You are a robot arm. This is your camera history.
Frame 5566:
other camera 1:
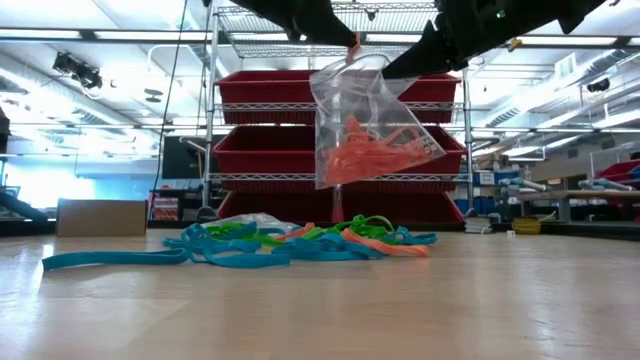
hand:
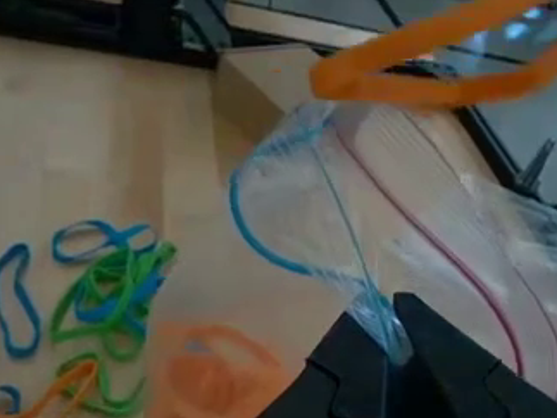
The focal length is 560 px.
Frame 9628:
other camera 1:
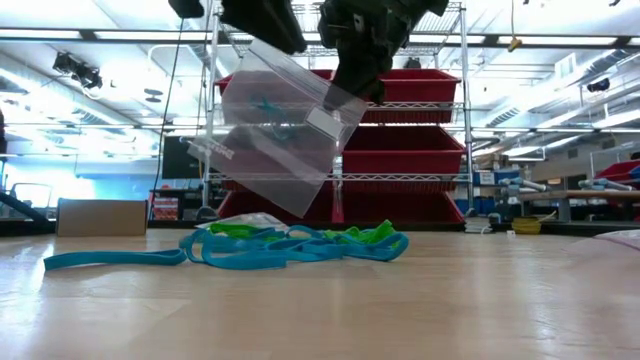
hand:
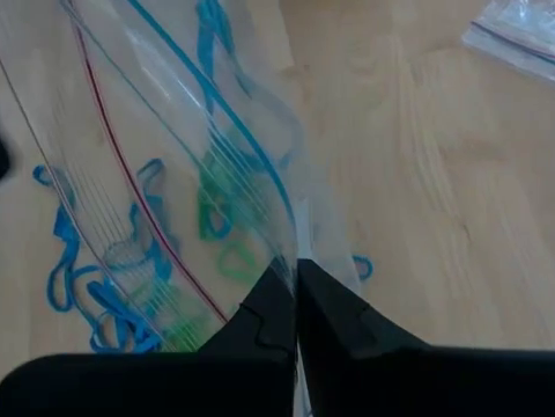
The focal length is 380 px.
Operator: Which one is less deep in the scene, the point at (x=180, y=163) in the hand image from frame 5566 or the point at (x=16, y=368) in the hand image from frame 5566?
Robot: For the point at (x=180, y=163) in the hand image from frame 5566 versus the point at (x=16, y=368) in the hand image from frame 5566, closer to the camera is the point at (x=16, y=368) in the hand image from frame 5566.
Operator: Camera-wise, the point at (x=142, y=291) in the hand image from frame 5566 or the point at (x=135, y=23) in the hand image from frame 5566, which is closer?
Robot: Of the point at (x=142, y=291) in the hand image from frame 5566 and the point at (x=135, y=23) in the hand image from frame 5566, the camera is closer to the point at (x=142, y=291) in the hand image from frame 5566.
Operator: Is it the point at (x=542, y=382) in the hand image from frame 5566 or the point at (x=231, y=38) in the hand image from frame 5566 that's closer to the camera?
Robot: Between the point at (x=542, y=382) in the hand image from frame 5566 and the point at (x=231, y=38) in the hand image from frame 5566, the lens is nearest to the point at (x=542, y=382) in the hand image from frame 5566.
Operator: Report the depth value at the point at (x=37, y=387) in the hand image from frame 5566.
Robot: The depth at the point at (x=37, y=387) in the hand image from frame 5566 is 11.9 in.
